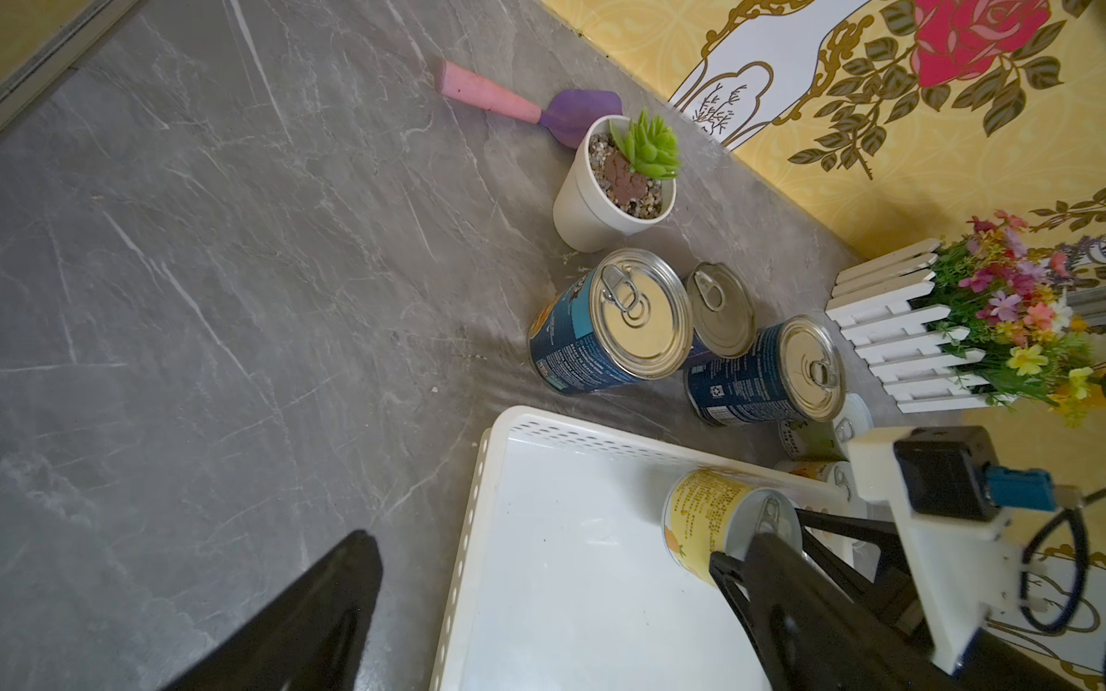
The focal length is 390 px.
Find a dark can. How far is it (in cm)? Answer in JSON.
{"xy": [723, 315], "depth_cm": 30.3}
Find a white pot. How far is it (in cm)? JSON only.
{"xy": [593, 224], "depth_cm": 32.9}
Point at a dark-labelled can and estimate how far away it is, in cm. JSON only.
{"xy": [612, 332], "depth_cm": 25.0}
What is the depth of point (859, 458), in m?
0.19
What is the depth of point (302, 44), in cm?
31.1
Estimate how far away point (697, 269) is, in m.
0.30
